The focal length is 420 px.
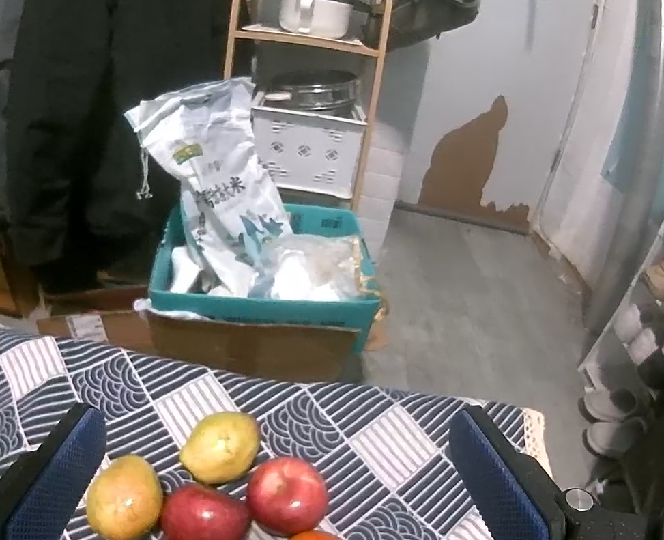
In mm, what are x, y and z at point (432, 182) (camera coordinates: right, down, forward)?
(424, -365, 1708)

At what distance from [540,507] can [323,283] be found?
0.592 meters

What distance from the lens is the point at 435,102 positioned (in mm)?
1506

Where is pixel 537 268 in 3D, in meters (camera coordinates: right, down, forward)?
(0.856, -0.015, 1.603)

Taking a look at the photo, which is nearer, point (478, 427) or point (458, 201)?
point (478, 427)

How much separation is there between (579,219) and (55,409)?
182.8 centimetres

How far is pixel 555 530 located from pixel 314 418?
1.249ft

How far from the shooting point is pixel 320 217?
0.817 m

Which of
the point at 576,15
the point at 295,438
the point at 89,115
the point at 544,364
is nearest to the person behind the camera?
the point at 295,438

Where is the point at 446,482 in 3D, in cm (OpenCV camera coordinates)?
(12.6, 21.9, 39.1)

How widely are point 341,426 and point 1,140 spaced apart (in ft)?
2.212

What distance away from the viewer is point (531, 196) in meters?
1.734

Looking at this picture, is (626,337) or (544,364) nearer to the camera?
(626,337)

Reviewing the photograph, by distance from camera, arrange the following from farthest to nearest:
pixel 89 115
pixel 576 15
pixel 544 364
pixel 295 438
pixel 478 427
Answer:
pixel 576 15
pixel 544 364
pixel 89 115
pixel 295 438
pixel 478 427

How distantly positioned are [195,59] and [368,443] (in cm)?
66.8

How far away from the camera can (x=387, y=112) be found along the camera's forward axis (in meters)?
1.073

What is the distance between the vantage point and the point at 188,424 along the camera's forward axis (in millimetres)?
392

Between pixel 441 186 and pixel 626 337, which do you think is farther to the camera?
pixel 441 186

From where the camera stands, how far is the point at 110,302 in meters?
0.808

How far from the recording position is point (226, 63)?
712 millimetres

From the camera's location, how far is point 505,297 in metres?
1.384

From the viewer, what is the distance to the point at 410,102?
1063mm

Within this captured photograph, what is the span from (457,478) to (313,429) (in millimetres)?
166
